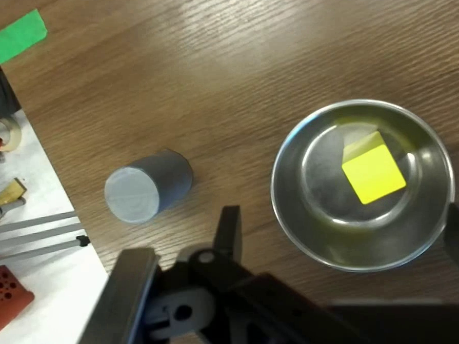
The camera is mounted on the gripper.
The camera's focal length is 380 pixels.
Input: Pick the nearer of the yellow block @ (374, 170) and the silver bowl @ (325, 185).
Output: The yellow block is closest.
